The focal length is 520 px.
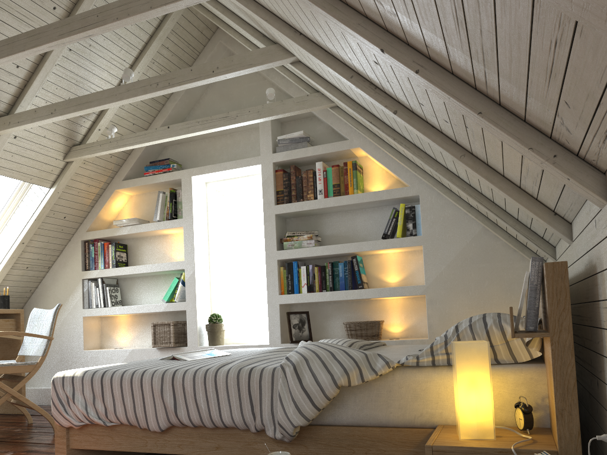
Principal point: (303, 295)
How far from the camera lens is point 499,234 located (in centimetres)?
275

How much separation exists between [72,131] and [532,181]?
3.34 metres

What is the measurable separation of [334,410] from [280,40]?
174cm

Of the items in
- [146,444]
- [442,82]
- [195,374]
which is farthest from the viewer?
[146,444]

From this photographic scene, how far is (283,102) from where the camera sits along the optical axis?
319 cm

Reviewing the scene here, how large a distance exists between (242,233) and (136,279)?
102 cm

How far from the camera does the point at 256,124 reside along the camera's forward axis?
13.1 feet

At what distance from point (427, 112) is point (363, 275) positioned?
6.82ft

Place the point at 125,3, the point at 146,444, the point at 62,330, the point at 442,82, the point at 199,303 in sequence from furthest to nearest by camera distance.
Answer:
the point at 62,330 → the point at 199,303 → the point at 125,3 → the point at 146,444 → the point at 442,82

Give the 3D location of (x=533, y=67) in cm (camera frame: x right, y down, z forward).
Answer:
(36, -35, 81)

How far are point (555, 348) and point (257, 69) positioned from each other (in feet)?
6.75

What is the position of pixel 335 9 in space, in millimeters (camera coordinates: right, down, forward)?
(75, -661, 1207)

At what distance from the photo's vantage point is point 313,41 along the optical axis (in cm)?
188

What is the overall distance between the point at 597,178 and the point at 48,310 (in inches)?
132

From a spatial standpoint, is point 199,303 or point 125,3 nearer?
point 125,3

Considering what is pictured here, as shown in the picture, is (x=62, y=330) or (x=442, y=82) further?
(x=62, y=330)

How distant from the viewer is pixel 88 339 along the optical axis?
14.6ft

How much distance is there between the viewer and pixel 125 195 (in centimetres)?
447

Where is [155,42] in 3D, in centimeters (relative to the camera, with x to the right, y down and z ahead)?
(-104, -177, 365)

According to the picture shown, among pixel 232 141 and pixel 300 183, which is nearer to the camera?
pixel 300 183

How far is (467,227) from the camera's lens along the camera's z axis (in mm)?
3281

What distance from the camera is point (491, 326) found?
160 cm

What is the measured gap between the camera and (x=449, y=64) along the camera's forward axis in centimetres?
107
